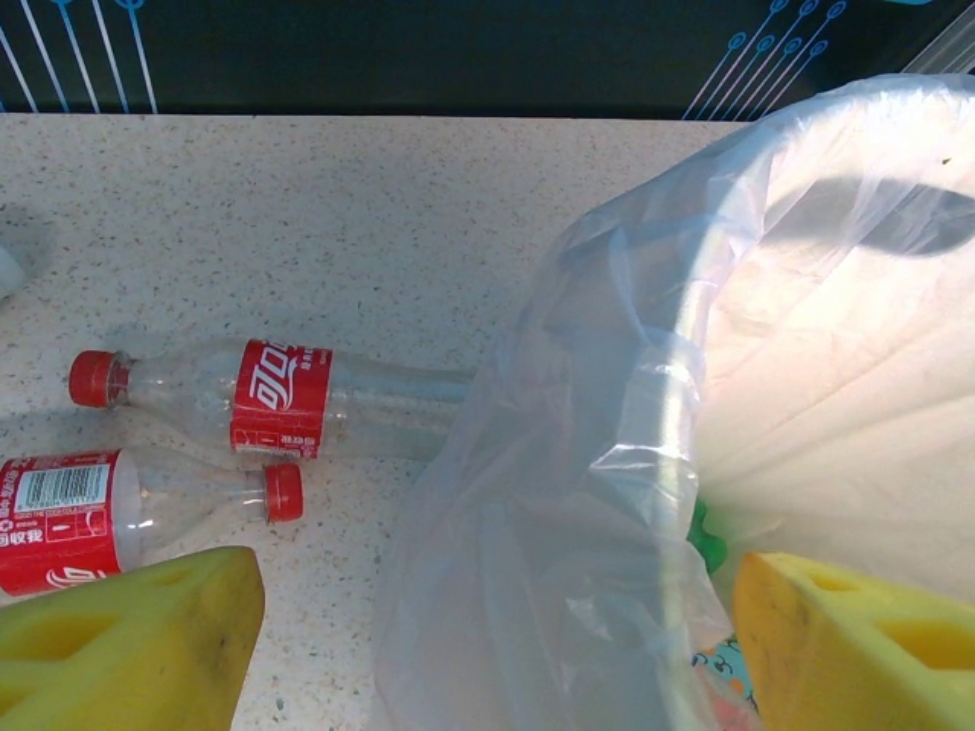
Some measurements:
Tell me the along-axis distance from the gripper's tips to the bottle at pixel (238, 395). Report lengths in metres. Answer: Estimated 0.192 m.
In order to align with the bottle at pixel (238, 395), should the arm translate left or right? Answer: I'd say left.
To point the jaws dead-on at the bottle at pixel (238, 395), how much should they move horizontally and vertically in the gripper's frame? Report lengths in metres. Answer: Move the gripper 0.132 m to the left and 0.078 m down.
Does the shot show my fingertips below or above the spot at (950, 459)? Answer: In the shot, the fingertips are below the spot at (950, 459).
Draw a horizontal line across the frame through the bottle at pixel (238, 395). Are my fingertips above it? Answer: No.
